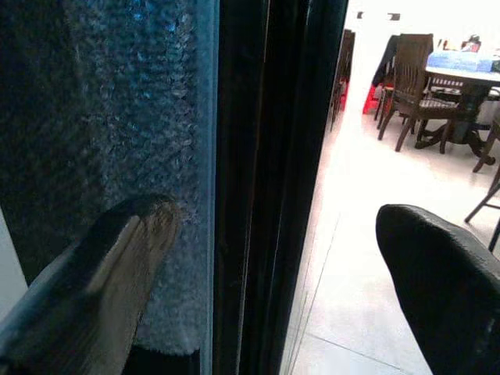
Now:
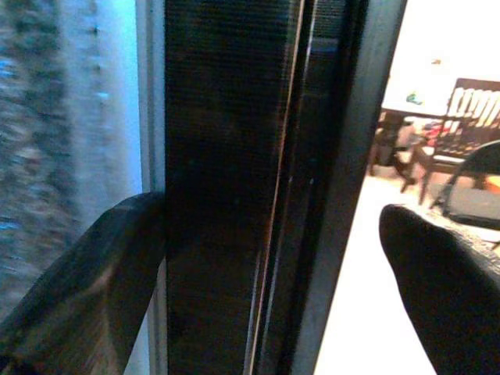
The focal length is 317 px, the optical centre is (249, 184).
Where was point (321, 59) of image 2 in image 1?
out of view
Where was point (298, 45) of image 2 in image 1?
out of view
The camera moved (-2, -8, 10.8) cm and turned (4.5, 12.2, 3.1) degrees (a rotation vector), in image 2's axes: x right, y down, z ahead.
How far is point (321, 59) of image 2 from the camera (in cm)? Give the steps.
Match in image 1: out of view, so can't triangulate
Depth ≈ 7.4 cm
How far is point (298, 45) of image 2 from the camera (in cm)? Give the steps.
Match in image 1: out of view, so can't triangulate
Depth ≈ 7.2 cm
